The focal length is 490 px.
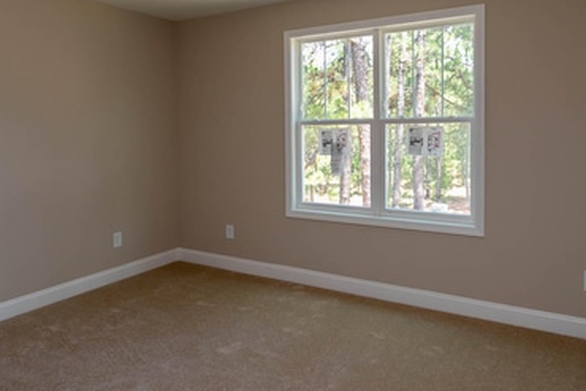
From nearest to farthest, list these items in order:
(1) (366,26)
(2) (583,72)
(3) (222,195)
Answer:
(2) (583,72), (1) (366,26), (3) (222,195)

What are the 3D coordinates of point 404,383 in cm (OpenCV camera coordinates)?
(56, 95, 270)

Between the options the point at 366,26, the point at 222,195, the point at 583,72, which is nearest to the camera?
the point at 583,72

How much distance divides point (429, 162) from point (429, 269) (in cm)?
78

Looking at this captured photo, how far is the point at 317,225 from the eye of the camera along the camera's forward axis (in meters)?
4.16

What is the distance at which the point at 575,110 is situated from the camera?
3.11m

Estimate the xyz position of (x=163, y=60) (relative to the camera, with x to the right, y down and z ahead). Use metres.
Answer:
(-1.26, -1.31, 4.60)

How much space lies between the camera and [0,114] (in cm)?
329

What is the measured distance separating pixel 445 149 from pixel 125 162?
2691 mm

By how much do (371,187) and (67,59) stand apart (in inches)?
102

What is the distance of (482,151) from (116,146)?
2.95 m

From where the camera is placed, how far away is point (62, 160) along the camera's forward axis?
3768 millimetres

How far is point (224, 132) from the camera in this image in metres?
4.54

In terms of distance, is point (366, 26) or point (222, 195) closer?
point (366, 26)

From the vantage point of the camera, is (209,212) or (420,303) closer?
(420,303)

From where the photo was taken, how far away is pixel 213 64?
448 cm

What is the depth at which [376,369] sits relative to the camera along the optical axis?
284 cm

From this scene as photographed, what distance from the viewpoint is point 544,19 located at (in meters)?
3.12

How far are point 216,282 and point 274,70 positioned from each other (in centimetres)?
189

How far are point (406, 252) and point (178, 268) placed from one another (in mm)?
2143

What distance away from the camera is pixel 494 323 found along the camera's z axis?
3.48 metres

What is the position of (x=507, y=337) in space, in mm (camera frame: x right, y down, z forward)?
(1315, 863, 3258)

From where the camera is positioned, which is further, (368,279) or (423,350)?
(368,279)
